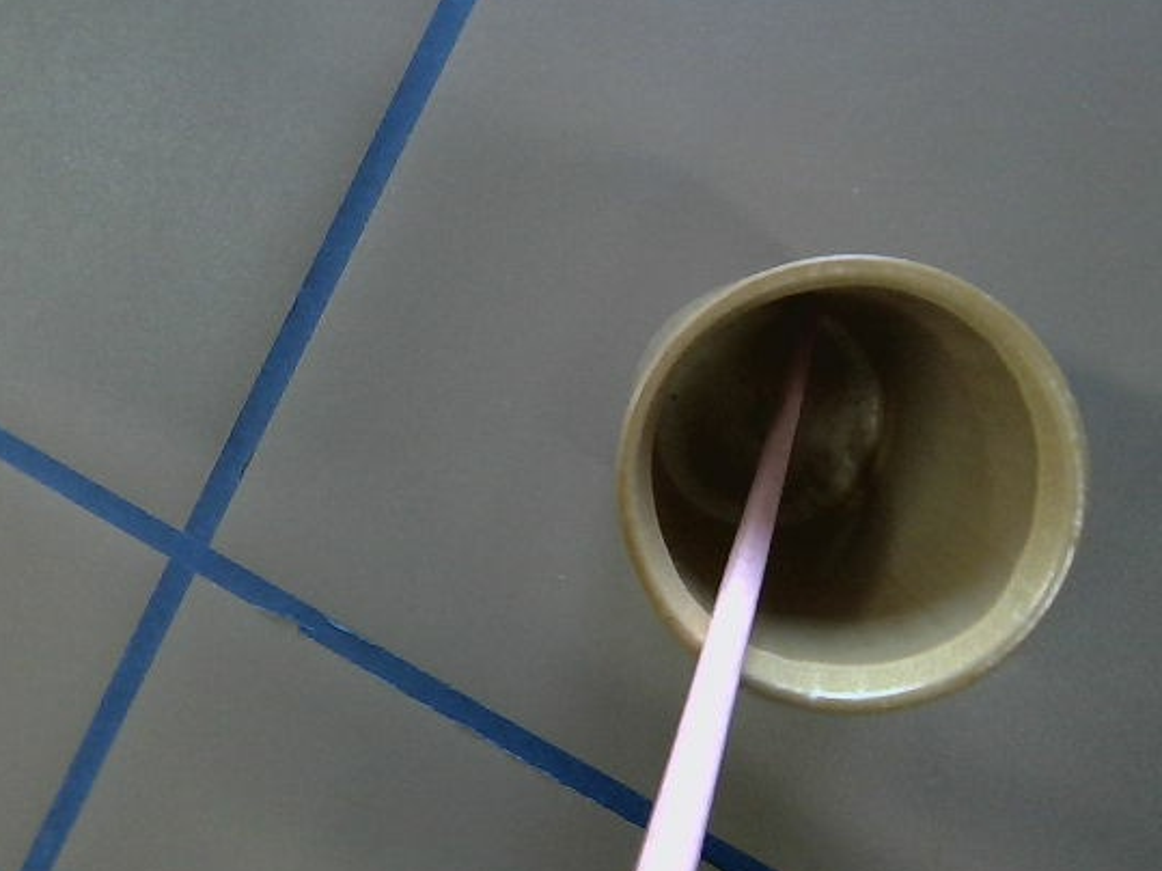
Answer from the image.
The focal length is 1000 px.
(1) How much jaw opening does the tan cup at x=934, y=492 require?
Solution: approx. 8.2 centimeters
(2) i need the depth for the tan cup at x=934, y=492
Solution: approx. 23.9 centimeters
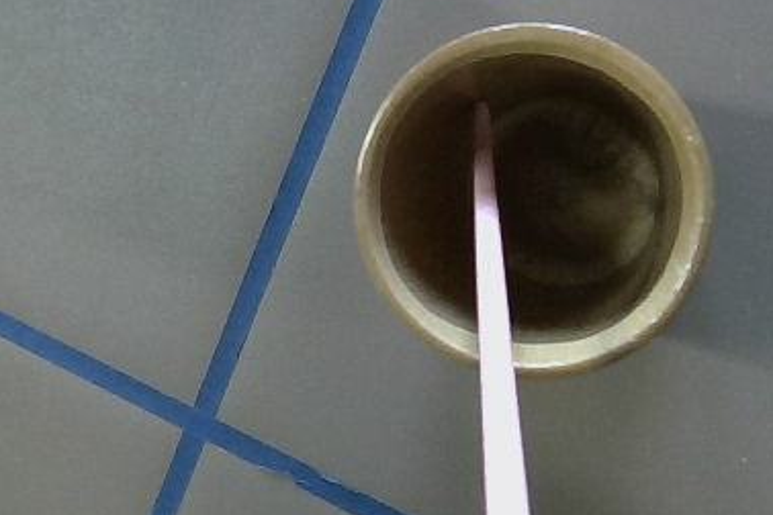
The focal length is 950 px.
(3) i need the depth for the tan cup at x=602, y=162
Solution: approx. 33.5 centimeters
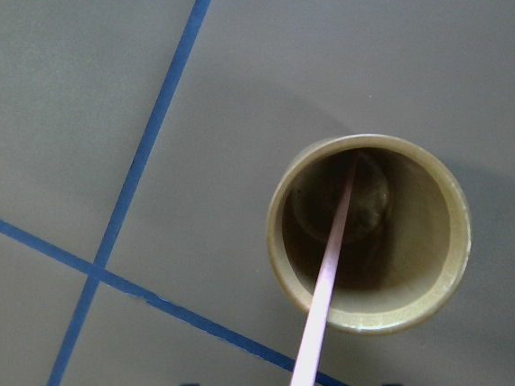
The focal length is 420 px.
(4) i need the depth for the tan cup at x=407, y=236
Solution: approx. 23.3 centimeters
